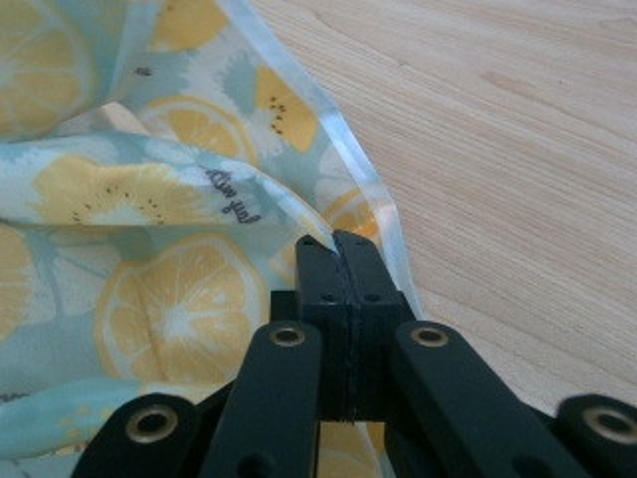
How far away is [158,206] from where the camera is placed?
125 millimetres

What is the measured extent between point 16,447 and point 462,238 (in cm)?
13.7

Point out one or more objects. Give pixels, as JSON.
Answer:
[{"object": "clear strip", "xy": [361, 170]}]

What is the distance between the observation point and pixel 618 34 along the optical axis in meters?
0.194

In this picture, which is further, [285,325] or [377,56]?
[377,56]

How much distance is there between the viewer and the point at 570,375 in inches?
4.95

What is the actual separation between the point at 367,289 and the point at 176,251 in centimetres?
7.0

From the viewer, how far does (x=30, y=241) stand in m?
0.123

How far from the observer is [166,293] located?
125mm

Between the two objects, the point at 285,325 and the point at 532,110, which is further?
the point at 532,110

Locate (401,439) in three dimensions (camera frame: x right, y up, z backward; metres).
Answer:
(0.013, -0.032, -0.070)

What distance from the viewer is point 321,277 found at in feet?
0.290

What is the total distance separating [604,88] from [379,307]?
0.529 ft

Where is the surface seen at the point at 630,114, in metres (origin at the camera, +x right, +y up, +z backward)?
(0.119, 0.048, -0.172)

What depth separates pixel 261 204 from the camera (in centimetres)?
12.0

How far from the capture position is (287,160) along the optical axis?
0.140 meters

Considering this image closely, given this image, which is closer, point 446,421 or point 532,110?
point 446,421

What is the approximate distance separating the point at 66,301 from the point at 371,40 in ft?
0.558
